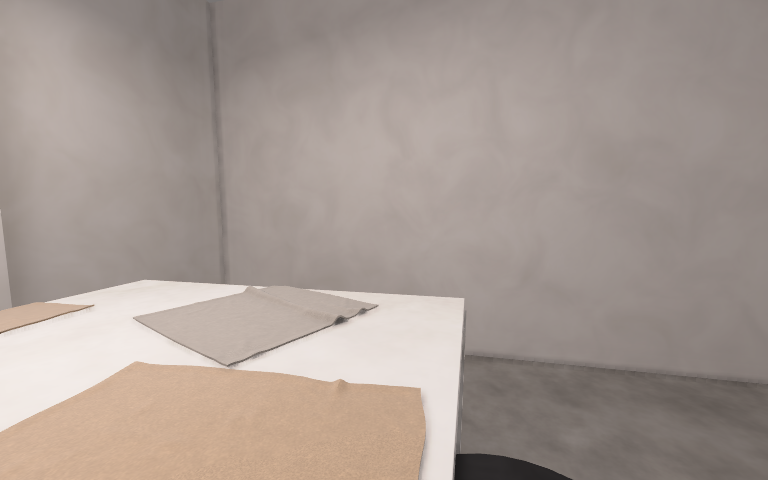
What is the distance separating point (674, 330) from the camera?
6.640ft

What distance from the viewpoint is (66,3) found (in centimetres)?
167.5

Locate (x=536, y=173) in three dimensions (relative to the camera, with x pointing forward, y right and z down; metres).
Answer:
(2.128, 0.964, -0.420)

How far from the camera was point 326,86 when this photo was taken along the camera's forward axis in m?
2.414

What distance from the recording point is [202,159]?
8.327 feet

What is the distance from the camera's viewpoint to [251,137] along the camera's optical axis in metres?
2.603

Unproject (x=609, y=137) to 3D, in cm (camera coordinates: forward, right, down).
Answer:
(201.0, 134.6, -61.2)

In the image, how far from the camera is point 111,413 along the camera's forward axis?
18.94 inches

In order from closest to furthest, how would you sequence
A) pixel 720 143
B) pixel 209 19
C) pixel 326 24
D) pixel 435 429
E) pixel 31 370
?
1. pixel 435 429
2. pixel 31 370
3. pixel 720 143
4. pixel 326 24
5. pixel 209 19

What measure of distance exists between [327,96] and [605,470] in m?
2.563

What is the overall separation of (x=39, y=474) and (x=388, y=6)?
2651 millimetres

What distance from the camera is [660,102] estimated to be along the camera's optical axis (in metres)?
1.931

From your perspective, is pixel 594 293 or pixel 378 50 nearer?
pixel 594 293

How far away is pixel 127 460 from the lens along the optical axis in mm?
391

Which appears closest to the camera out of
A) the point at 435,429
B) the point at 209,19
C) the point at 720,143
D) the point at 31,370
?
the point at 435,429

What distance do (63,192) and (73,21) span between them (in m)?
0.871

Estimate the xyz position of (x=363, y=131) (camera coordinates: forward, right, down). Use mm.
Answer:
(2379, -145, -766)

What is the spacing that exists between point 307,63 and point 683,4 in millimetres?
2281

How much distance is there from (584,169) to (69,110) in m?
2.841

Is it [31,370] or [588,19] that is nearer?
[31,370]

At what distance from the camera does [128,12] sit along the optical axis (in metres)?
1.976

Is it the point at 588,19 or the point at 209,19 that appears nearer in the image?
the point at 588,19

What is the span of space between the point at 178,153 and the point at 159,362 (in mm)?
2122
